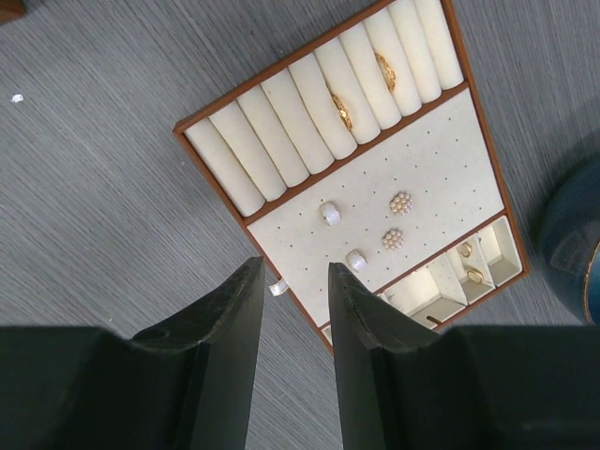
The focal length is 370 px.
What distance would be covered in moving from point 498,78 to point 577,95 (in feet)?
0.22

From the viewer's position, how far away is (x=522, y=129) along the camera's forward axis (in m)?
0.25

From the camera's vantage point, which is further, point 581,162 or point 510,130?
point 581,162

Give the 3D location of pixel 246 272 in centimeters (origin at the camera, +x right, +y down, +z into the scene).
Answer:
(-1.9, 1.6, 12.6)

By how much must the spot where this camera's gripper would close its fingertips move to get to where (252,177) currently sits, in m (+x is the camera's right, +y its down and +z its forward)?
(-0.024, -0.043, 0.049)

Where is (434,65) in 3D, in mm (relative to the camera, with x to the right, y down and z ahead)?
(73, -87, 199)

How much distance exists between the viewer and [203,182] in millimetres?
213

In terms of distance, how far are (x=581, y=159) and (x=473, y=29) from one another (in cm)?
13.7

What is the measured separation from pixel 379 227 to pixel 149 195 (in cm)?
13.6

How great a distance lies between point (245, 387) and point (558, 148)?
27.7cm

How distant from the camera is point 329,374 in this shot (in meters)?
0.29

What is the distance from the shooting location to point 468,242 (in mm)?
254

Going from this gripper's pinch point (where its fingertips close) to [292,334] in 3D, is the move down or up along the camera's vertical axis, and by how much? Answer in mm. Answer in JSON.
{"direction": "down", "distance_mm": 62}

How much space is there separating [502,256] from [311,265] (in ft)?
0.48

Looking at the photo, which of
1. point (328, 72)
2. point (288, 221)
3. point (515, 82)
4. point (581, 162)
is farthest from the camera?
point (581, 162)

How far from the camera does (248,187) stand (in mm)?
199

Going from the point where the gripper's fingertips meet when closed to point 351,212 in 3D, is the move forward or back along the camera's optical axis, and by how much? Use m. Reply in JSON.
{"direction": "forward", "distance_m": 0.067}

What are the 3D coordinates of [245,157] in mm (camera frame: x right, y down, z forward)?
(-30, -35, 193)

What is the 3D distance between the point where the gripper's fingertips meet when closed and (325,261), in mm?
77

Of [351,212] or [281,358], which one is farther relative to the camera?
[281,358]

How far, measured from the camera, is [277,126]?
191 mm

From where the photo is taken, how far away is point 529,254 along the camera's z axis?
29.5 cm

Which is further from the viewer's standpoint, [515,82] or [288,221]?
[515,82]

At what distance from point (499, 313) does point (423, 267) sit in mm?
119

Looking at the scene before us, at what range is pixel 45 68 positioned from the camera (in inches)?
6.89

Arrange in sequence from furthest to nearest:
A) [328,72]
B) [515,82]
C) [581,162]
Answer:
[581,162], [515,82], [328,72]

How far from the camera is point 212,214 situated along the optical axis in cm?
22.1
